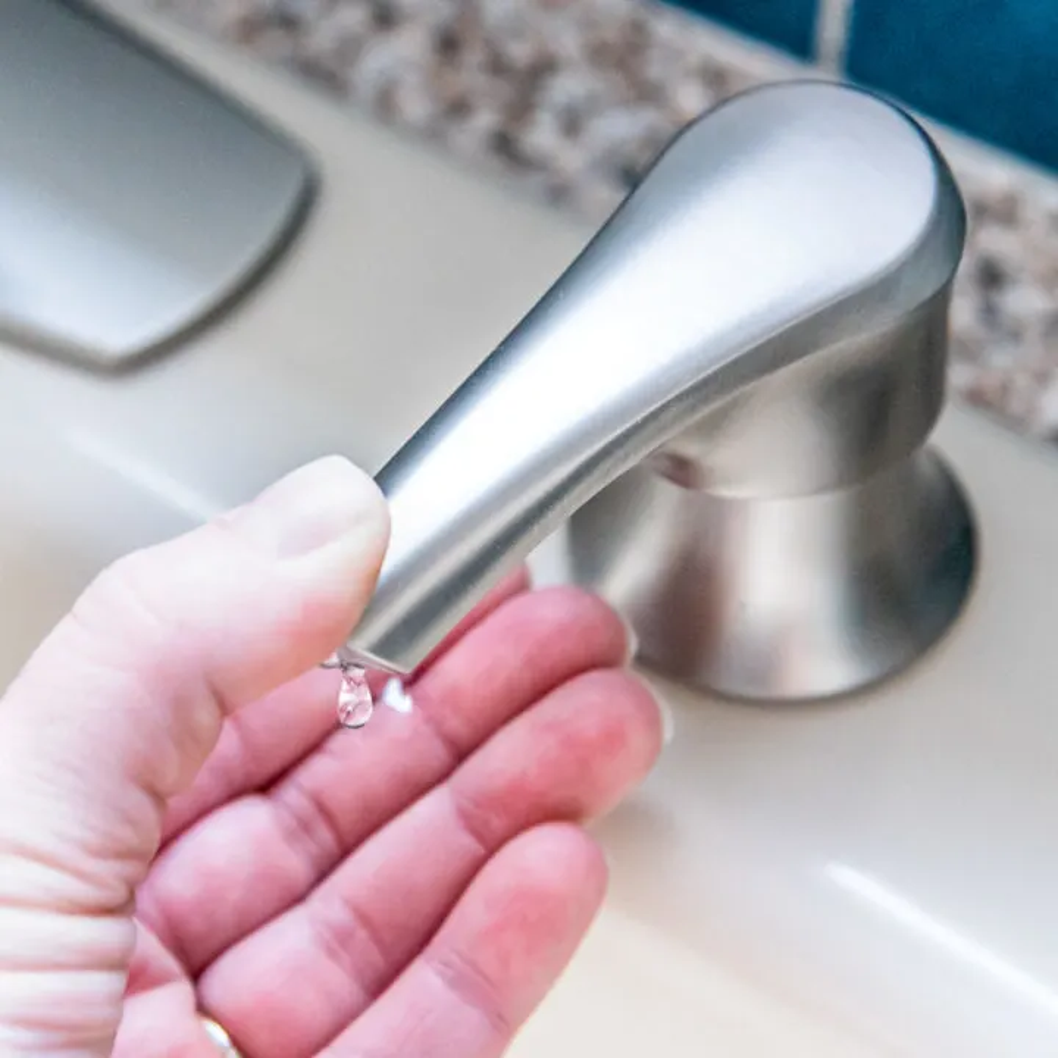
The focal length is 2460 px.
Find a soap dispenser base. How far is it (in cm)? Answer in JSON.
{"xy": [781, 579], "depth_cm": 34.8}
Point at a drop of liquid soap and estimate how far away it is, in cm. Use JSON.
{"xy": [354, 698], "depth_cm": 32.0}
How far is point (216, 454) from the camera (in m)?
0.394
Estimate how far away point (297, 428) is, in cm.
39.6
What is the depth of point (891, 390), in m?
0.321
